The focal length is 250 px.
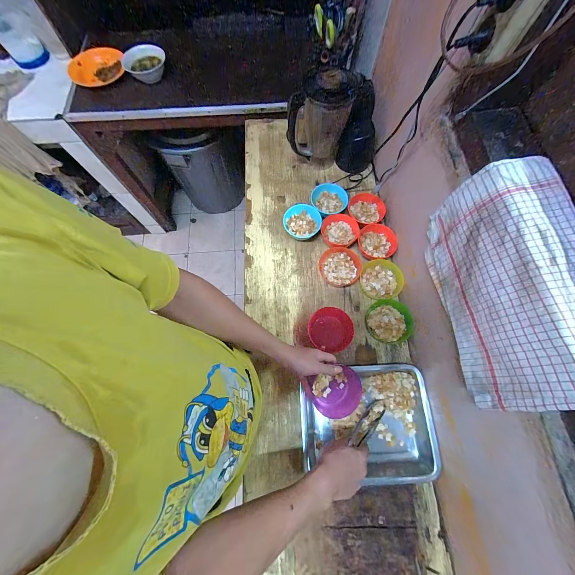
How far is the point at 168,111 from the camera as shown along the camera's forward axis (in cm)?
91.4

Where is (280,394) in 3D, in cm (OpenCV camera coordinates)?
(-1.8, 27.3, 63.9)

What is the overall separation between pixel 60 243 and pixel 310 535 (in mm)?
714

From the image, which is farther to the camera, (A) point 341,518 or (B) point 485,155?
(A) point 341,518

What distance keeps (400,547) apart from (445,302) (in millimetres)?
534

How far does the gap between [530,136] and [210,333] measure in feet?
2.043

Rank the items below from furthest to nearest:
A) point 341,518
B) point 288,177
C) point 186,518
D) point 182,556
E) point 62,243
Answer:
point 288,177
point 341,518
point 182,556
point 186,518
point 62,243

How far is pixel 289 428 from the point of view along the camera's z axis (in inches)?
24.15

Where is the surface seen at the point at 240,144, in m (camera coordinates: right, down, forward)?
(-0.220, -0.673, 1.180)

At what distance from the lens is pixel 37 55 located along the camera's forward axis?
993 mm

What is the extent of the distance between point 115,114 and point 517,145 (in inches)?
46.73

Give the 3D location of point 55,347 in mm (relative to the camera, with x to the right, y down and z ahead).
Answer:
(-145, 37, 157)

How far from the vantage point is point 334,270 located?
717mm

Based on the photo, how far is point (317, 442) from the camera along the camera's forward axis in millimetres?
617

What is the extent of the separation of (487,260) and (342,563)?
0.677m

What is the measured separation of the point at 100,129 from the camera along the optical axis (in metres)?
0.967

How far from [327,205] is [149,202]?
45.15 inches

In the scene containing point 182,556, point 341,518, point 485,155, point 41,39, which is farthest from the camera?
point 41,39

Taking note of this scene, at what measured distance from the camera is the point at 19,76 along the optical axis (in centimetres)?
101.1

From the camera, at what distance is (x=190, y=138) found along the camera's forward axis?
1151 mm

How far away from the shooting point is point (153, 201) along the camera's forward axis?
146.0 centimetres

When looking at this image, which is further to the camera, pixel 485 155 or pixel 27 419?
pixel 485 155

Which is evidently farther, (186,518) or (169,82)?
(169,82)
